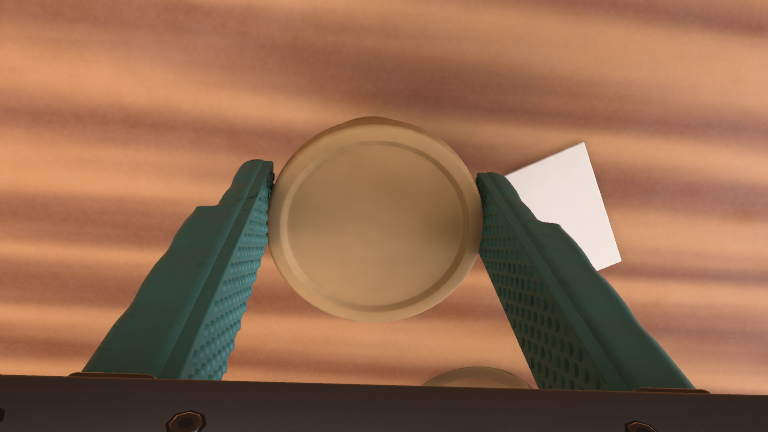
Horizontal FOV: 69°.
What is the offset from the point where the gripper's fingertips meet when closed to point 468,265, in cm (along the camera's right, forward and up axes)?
(3.3, -1.1, -2.5)

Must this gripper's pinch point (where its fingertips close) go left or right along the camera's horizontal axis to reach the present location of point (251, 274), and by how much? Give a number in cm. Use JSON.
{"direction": "left", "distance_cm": 3.4}

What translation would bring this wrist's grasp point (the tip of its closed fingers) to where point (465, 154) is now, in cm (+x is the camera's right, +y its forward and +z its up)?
(4.7, 9.3, 2.6)

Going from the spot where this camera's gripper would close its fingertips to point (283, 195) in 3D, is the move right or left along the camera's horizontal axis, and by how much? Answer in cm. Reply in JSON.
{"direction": "left", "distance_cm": 2.9}

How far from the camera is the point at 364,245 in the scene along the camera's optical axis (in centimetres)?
19.4

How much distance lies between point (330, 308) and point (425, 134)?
0.071 meters

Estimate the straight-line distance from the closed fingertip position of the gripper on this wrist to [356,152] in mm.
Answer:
31

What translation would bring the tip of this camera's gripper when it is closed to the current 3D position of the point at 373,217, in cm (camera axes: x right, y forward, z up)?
(0.0, -1.8, -0.8)

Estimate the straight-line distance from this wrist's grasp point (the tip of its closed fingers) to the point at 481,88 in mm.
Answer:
112

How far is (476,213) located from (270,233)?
7.0cm

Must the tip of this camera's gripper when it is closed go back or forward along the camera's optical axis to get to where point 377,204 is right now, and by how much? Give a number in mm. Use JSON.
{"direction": "back", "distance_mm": 20}

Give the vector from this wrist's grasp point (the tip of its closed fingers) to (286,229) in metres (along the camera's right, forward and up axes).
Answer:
(-0.030, -0.018, -0.012)

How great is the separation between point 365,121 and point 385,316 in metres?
0.071

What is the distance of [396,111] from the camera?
0.290m

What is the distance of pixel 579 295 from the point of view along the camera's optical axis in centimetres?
12.6

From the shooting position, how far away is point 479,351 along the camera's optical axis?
0.352m

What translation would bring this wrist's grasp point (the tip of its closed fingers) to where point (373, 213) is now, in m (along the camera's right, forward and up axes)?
(0.000, -0.019, -0.006)

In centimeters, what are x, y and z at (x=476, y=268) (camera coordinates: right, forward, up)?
(5.4, 32.9, -3.1)

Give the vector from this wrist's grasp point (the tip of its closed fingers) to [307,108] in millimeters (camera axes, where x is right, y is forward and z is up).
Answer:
(-36, 79, 48)

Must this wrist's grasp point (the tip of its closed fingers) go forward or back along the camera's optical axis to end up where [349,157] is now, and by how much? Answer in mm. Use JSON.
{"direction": "back", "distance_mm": 27}
